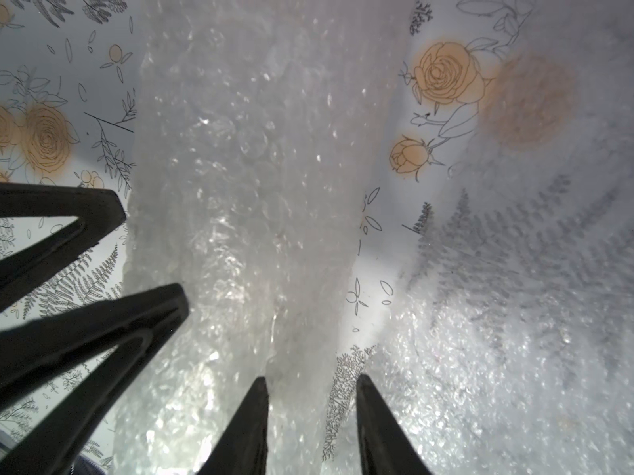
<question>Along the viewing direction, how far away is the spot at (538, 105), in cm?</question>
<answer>13 cm</answer>
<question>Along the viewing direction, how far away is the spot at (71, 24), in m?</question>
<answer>0.16 m</answer>
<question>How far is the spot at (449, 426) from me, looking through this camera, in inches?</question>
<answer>6 in</answer>
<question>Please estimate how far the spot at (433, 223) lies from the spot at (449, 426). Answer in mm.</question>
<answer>113 mm</answer>
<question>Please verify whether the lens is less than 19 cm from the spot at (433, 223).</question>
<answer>yes</answer>
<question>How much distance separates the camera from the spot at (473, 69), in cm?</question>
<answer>13 cm</answer>
